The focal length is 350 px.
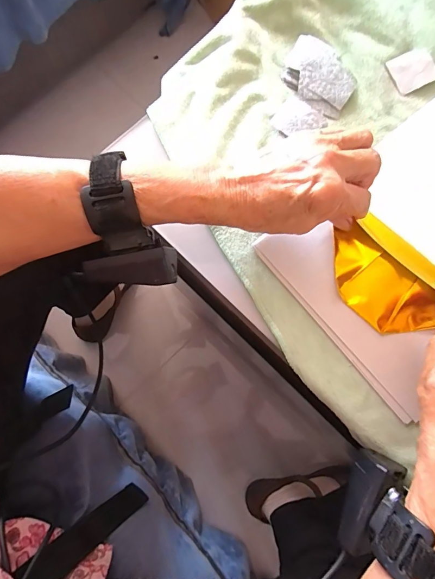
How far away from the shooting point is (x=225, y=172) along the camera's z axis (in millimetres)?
262

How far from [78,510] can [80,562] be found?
0.170ft

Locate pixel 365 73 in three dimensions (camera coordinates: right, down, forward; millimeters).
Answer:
(145, -212, 348)

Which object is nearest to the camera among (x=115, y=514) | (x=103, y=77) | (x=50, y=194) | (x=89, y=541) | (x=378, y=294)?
(x=50, y=194)

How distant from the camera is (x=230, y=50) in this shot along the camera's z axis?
1.133ft

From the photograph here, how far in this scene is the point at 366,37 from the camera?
0.356 metres

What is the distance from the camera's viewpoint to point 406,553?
20.2 centimetres

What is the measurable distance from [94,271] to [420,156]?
31.7cm

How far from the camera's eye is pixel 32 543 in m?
0.318

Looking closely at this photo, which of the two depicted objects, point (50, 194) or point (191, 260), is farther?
point (191, 260)

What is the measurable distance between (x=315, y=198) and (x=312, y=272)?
8.5cm

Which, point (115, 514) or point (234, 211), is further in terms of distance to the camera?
point (115, 514)

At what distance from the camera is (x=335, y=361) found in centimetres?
29.1

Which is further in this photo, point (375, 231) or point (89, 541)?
point (89, 541)

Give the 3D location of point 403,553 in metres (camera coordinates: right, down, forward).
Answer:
(0.108, 0.153, 0.203)

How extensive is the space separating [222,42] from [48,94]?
28.09 inches

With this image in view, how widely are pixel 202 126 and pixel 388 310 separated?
0.235 m

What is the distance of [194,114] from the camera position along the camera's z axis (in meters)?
0.337

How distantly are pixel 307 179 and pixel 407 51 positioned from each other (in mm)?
235

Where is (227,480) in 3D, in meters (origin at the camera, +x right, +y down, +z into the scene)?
(0.027, 0.531, 0.983)

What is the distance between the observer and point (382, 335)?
29.0cm

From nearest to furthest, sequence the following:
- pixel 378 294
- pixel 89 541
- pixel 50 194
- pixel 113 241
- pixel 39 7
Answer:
pixel 50 194 < pixel 113 241 < pixel 378 294 < pixel 89 541 < pixel 39 7

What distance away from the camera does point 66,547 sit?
338 millimetres
